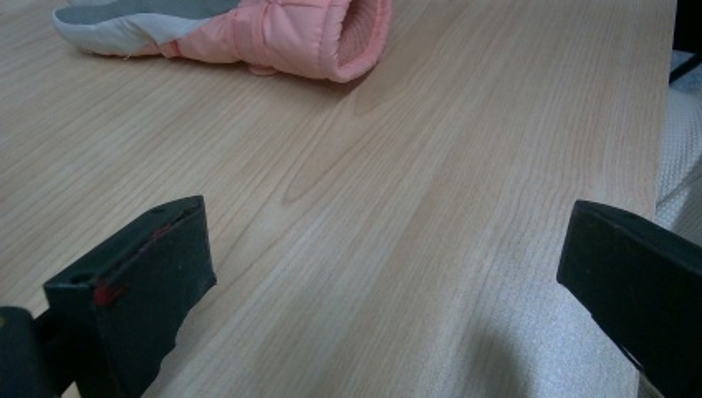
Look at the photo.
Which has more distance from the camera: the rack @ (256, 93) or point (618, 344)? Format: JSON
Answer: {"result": null}
Distance of the wooden table @ (414, 166) from camera < 10 in? Format: JSON
Answer: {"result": true}
